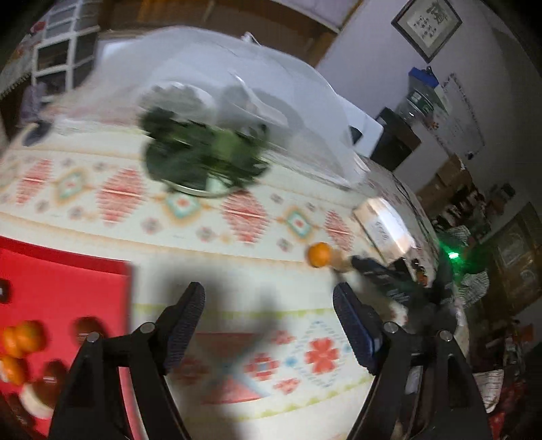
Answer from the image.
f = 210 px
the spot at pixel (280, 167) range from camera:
16.1in
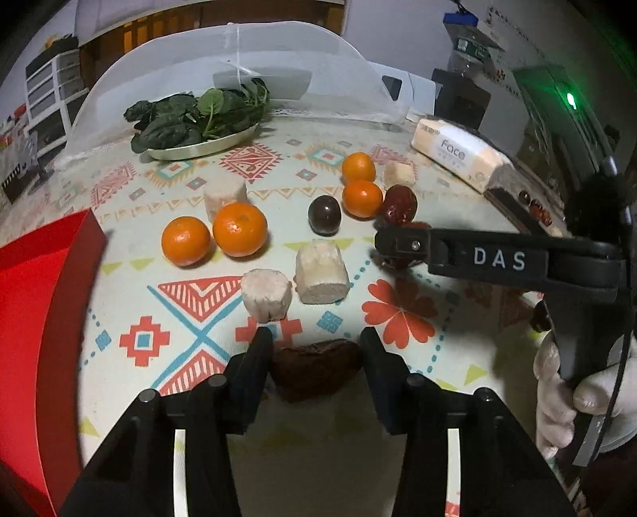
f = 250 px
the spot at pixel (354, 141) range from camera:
12.5in
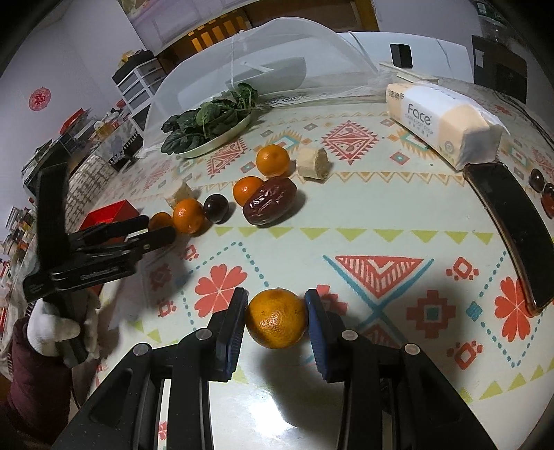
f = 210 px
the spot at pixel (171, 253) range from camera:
8.5in
